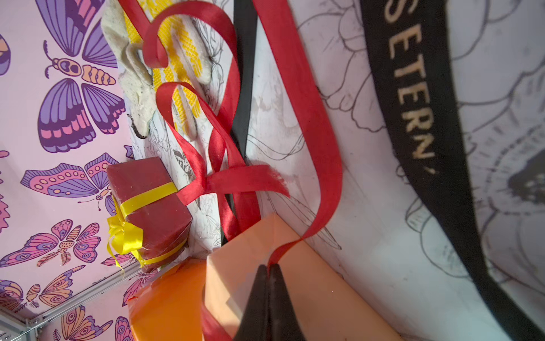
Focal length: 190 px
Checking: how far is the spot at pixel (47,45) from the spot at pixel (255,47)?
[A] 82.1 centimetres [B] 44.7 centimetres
B
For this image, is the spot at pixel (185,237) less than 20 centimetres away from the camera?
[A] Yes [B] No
B
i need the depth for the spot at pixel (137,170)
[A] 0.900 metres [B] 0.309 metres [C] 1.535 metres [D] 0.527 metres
B
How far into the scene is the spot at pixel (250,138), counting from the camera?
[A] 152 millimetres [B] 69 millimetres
A
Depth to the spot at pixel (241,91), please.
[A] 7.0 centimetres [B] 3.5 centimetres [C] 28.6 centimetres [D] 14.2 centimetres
D
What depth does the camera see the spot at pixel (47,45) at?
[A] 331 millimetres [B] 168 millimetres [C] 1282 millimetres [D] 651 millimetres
A
